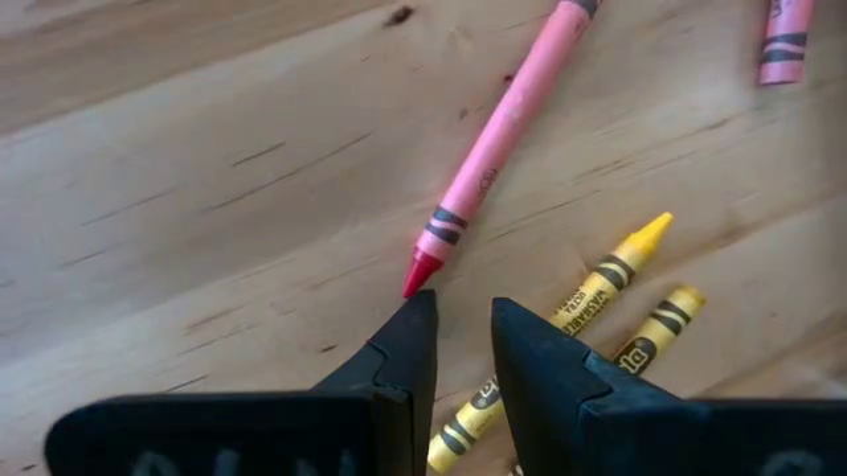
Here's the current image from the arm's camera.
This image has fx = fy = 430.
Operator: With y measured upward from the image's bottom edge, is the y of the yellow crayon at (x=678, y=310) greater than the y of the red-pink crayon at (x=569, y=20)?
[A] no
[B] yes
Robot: [A] no
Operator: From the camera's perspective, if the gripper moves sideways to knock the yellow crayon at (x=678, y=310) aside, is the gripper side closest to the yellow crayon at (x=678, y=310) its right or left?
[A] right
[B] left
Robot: [A] right
